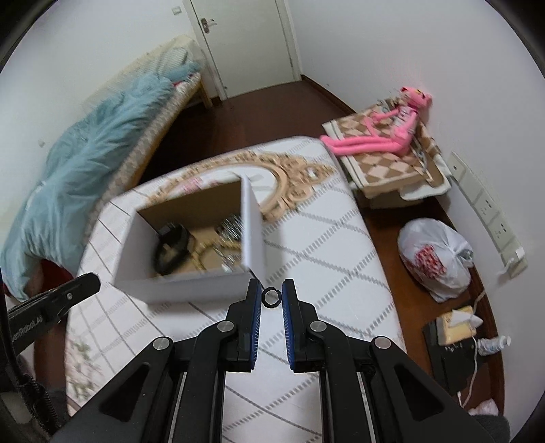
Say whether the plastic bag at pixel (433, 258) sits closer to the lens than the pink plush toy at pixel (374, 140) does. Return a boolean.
true
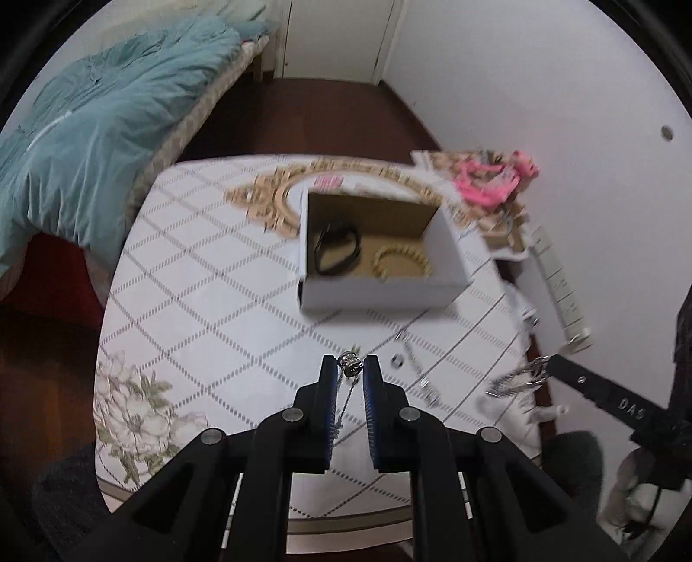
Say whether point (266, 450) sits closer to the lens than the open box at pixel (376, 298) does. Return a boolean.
true
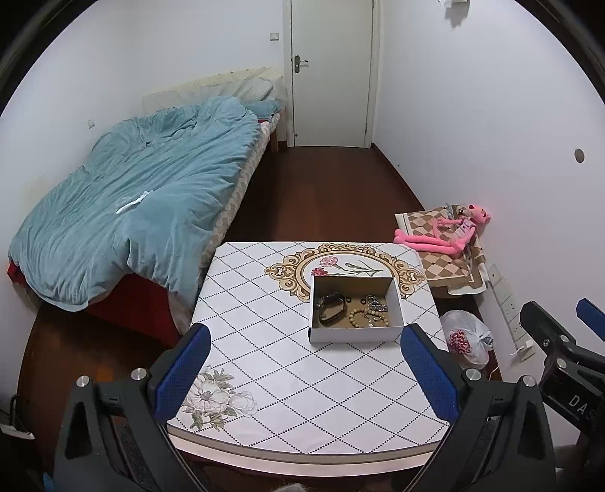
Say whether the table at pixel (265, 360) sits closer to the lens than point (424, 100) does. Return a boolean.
true
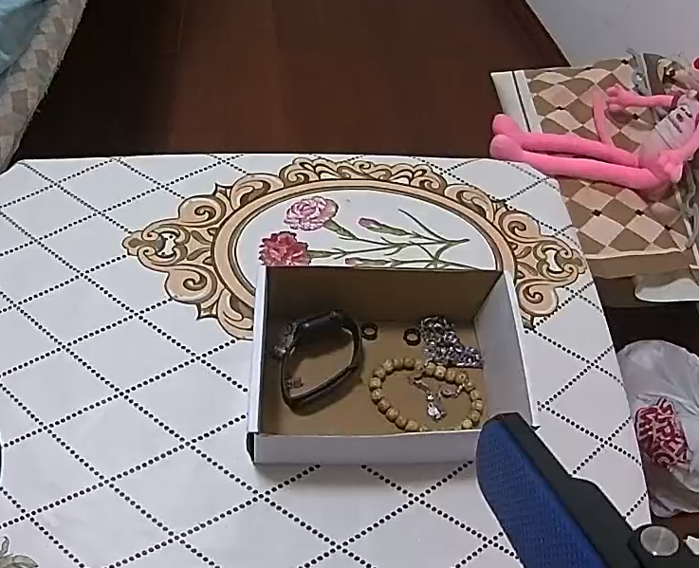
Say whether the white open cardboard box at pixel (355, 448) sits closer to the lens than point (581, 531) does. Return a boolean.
false
